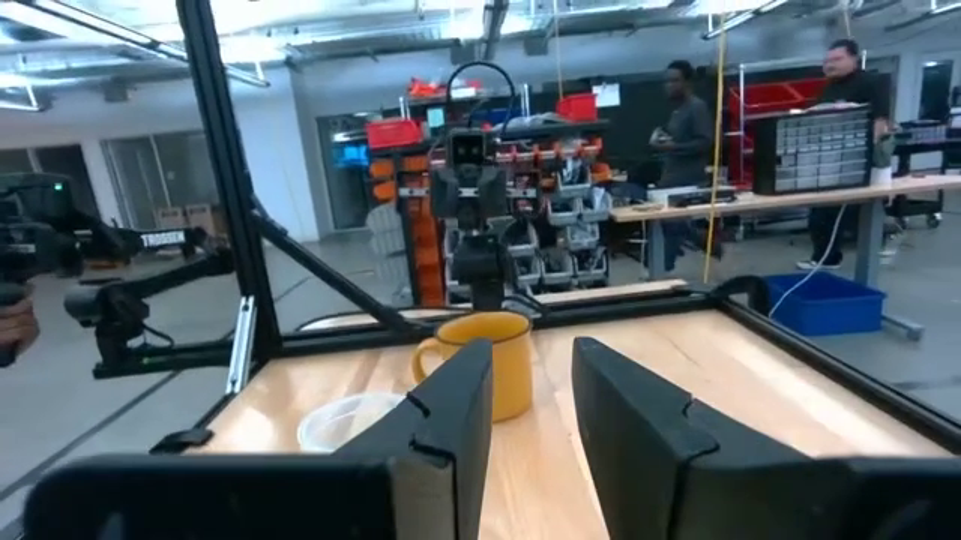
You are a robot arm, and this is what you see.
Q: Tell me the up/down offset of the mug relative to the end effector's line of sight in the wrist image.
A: 9.5 in down in the wrist view.
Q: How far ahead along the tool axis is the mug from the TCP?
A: Something like 13.7 in.
